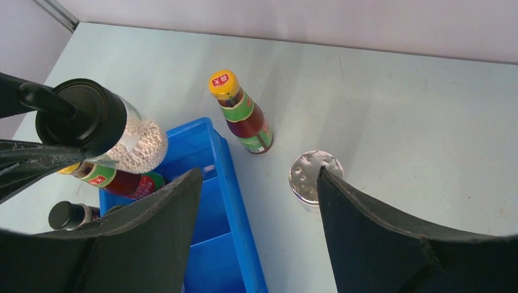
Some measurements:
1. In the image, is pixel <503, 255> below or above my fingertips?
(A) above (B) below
B
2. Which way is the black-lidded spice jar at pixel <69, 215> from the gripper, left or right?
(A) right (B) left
B
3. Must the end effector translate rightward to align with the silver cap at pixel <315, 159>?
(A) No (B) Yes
B
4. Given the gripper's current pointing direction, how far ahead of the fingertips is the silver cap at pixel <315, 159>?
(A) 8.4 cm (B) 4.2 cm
A
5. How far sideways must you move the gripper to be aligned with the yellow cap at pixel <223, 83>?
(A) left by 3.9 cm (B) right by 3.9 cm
A
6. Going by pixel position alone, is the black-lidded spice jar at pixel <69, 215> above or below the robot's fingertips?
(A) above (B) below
B
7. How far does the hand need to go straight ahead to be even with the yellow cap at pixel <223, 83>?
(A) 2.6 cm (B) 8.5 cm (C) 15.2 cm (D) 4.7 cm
C
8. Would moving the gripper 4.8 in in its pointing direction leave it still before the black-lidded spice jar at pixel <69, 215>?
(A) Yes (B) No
B
